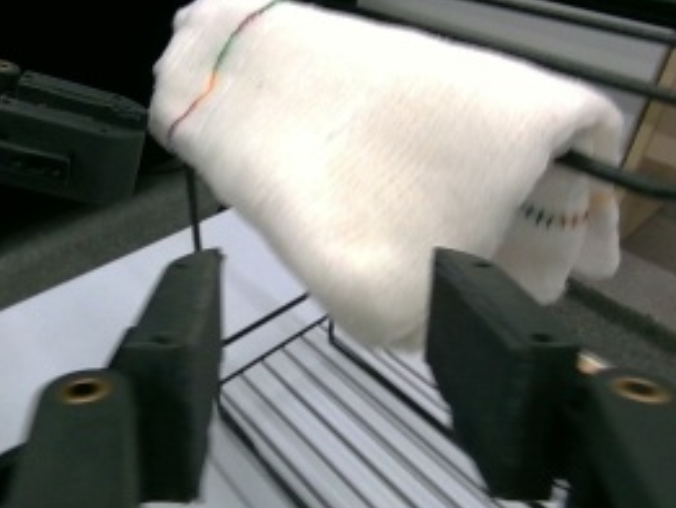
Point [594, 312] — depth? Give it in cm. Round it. 140
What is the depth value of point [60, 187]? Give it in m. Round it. 0.16
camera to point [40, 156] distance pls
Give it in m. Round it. 0.16
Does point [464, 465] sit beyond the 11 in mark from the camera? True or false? True
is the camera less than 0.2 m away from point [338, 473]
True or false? False
